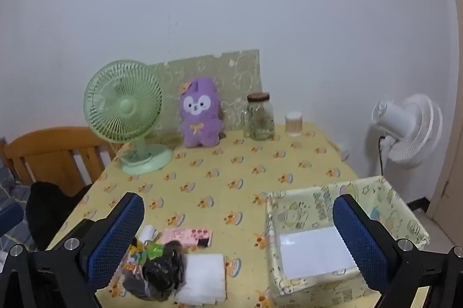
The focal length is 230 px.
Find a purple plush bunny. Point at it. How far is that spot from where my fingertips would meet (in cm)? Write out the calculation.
Where the fingertips would meet: at (239, 193), depth ≈ 12.9 cm
Purple plush bunny: at (201, 126), depth ≈ 70.2 cm
Ahead = object depth - fingertip depth = 70.2 - 12.9 = 57.3 cm
Right of the fingertips ≈ -11.3 cm
Down from the fingertips ≈ -4.9 cm
Total distance = sqrt(ahead^2 + right^2 + down^2) = sqrt(57.3^2 + (-11.3)^2 + (-4.9)^2) = 58.6 cm
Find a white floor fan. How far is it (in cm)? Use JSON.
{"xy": [413, 125], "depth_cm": 62.5}
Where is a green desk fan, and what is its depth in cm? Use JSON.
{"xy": [123, 95], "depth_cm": 49.5}
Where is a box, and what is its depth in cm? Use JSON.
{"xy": [292, 210], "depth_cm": 32.3}
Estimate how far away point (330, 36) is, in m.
0.715
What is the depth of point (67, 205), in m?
0.756
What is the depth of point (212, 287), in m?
0.253
